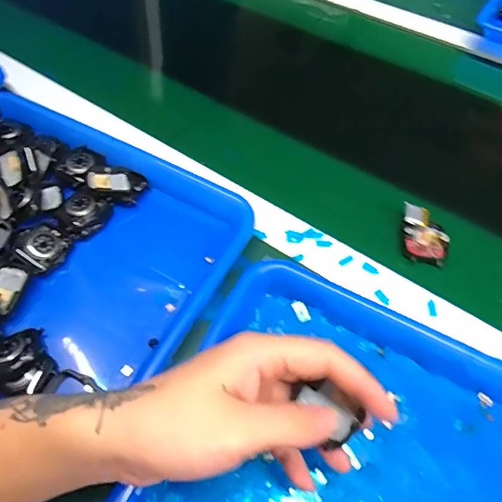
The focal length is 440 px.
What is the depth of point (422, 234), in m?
0.397
